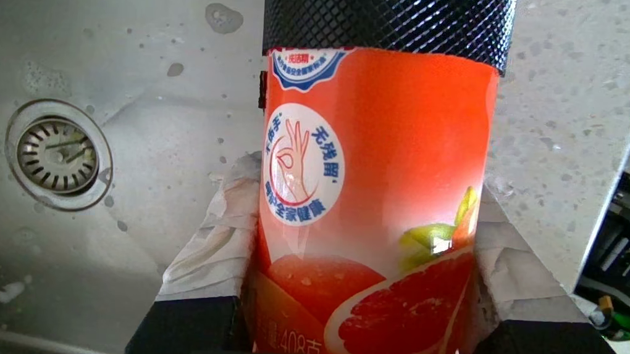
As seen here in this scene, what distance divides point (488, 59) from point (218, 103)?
320 mm

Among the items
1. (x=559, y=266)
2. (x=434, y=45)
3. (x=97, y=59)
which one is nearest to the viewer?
(x=434, y=45)

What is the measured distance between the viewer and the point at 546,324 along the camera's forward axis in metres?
0.078

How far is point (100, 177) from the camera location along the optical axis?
40.8cm

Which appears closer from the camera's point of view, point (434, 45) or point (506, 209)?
point (434, 45)

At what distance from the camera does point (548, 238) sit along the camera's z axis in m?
0.157

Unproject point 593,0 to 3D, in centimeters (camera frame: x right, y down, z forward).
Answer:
(9.6, -6.1, 14.0)

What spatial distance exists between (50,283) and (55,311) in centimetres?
3.6

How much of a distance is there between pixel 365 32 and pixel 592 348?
0.073 metres

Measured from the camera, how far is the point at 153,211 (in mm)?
410

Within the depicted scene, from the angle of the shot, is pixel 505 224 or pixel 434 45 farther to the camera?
pixel 505 224

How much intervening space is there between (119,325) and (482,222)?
459mm

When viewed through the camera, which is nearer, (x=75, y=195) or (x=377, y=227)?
(x=377, y=227)

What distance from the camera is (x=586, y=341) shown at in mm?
75

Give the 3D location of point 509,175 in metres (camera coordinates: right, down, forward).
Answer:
(0.077, -0.001, 0.158)

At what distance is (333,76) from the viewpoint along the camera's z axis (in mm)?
82

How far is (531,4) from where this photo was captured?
144mm

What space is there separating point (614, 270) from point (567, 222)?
2.533 ft

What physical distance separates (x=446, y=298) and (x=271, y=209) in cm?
4.6

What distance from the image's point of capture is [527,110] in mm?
152

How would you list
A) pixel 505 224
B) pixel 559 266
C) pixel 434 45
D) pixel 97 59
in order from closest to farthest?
pixel 434 45 → pixel 505 224 → pixel 559 266 → pixel 97 59

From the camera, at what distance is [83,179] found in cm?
41.0

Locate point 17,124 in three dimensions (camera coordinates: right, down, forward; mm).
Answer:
(-300, -53, 402)
